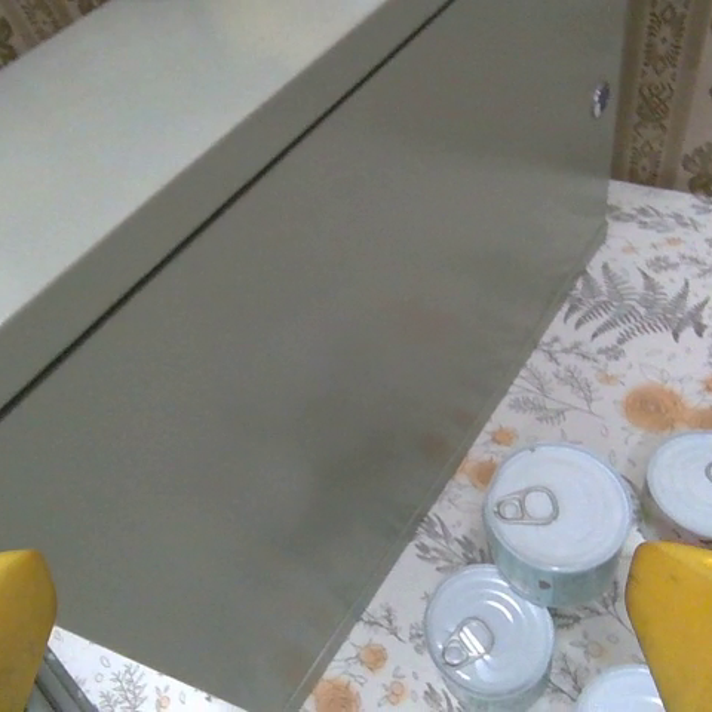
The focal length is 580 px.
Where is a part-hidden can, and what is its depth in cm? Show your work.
Position in the image: (488, 637)
Opposite edges: (426, 638), (554, 638)
Size in the image = 554 - 426 = 128 px
Real size ≈ 7.3 cm
Depth = focal length · real size / size in the image = 580 · 7.3 / 128 = 33.1 cm
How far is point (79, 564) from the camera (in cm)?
20.0
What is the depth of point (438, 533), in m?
0.445
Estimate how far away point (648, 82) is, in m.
0.563
